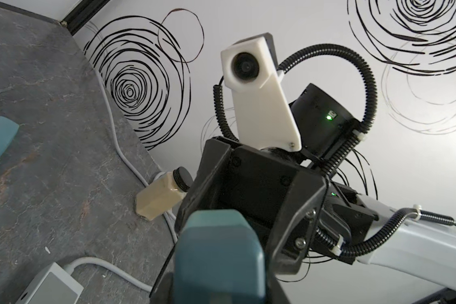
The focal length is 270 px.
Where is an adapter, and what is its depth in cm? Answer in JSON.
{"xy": [218, 276], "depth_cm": 7.3}
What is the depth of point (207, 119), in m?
0.676
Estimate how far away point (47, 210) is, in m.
0.345
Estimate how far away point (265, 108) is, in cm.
21.7
